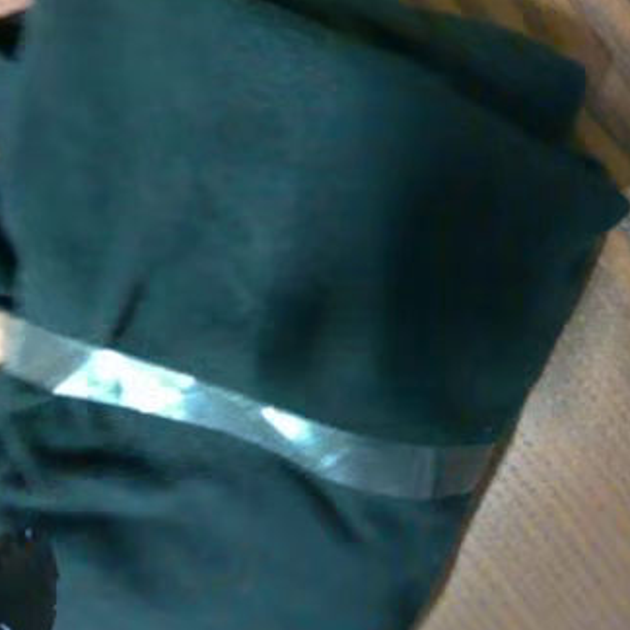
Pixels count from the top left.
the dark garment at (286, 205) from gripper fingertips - 64 mm.
